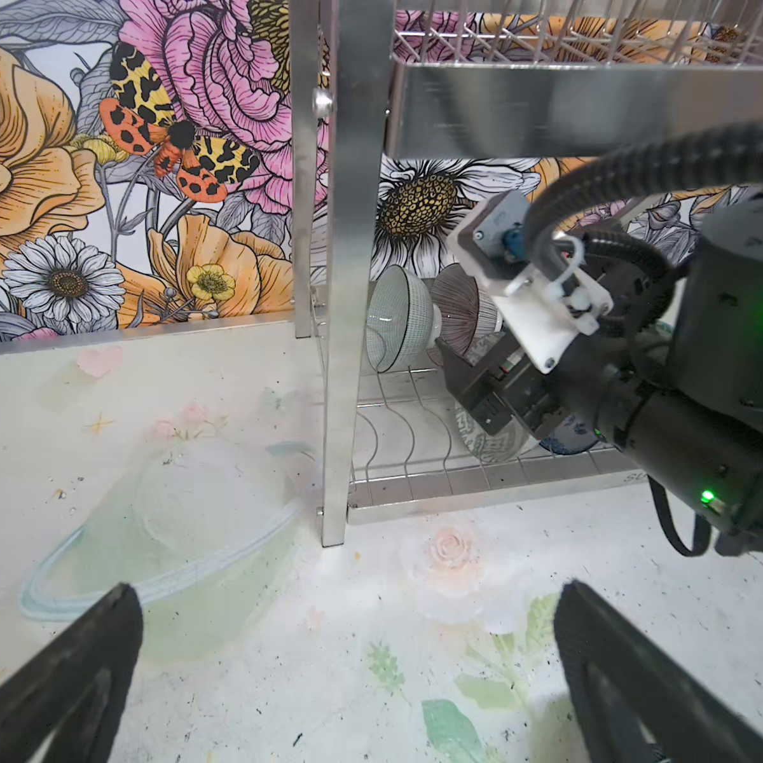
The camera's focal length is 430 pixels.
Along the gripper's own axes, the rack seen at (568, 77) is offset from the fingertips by eight centimetres to the right, eleven centimetres up and twelve centimetres forward.
